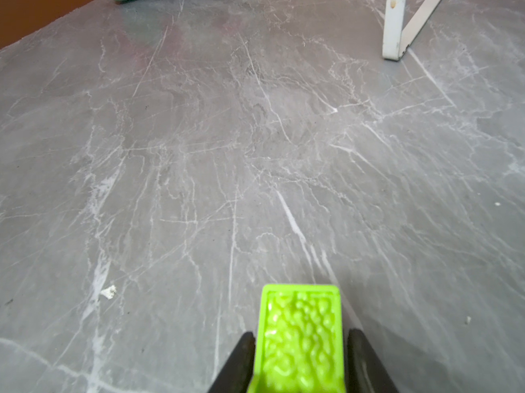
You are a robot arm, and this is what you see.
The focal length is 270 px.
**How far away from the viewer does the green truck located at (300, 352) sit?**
76 mm.

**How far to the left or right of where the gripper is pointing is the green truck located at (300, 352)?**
Left by 1 mm.

